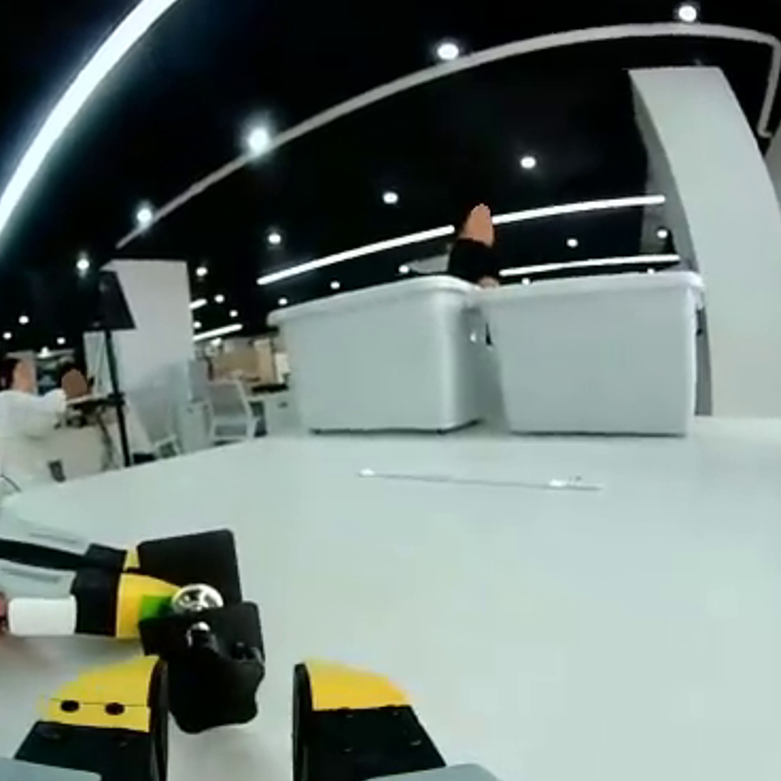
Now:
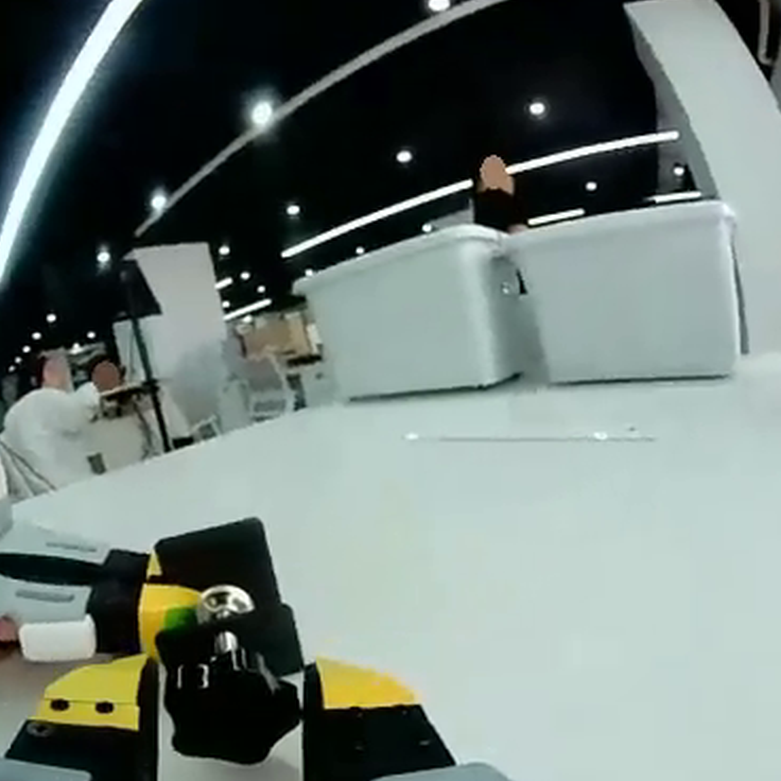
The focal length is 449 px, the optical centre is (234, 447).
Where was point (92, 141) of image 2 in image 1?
[88, 148]
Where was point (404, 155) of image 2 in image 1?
[390, 197]
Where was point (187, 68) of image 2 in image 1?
[192, 88]
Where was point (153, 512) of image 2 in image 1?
[127, 516]
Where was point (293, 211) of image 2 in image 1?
[275, 239]
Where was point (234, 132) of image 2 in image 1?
[228, 156]
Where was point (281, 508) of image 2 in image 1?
[249, 524]
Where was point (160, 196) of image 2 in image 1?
[146, 210]
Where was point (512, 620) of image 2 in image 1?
[459, 626]
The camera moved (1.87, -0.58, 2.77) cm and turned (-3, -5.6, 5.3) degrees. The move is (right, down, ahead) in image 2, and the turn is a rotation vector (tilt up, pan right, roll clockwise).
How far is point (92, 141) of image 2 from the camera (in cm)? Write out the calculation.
Same point in image 1: (88, 148)
Lens distortion: too large to triangulate
Depth by eye ≈ 261.3 cm
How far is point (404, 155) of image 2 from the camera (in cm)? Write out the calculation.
Same point in image 1: (390, 197)
Lens distortion: too large to triangulate
Depth by eye ≈ 349.7 cm
